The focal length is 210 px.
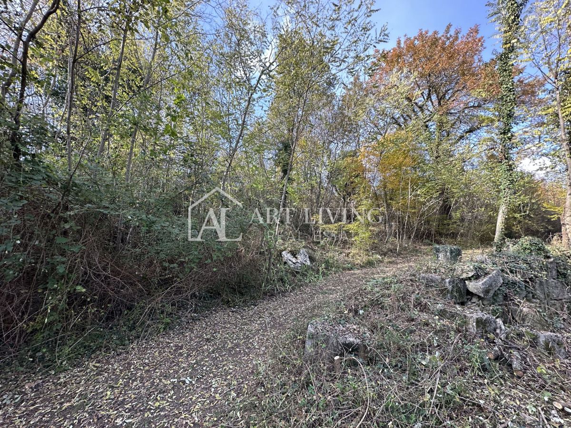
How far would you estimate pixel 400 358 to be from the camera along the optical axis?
153 centimetres

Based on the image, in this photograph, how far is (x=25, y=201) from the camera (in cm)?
141

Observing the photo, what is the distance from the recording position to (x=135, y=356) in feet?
6.03

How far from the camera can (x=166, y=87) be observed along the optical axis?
310cm

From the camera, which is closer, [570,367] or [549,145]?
[570,367]

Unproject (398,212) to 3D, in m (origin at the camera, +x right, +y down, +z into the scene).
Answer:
(3.87, -0.04, 7.09)

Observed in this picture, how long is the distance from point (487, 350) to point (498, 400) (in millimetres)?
384

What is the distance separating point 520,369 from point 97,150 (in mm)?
4489

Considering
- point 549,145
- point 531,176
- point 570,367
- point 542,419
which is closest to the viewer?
point 542,419

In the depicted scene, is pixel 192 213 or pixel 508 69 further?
pixel 508 69

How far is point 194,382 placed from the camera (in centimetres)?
163

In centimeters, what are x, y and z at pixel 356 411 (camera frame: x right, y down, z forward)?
(43, 119, 125)

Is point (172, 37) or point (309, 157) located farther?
point (309, 157)

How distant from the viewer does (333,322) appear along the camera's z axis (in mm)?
1865

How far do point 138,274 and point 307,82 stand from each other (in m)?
3.72

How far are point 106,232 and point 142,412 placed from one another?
1.58 metres

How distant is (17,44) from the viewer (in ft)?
5.67

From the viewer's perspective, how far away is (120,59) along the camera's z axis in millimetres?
2344

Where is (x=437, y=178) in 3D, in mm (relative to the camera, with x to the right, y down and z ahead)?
(4925, -1167, 6727)

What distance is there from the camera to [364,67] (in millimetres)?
3588

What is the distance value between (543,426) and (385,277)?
1832 millimetres

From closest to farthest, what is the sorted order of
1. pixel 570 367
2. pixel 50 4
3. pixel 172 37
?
pixel 570 367, pixel 50 4, pixel 172 37

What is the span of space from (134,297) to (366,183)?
6.43 metres
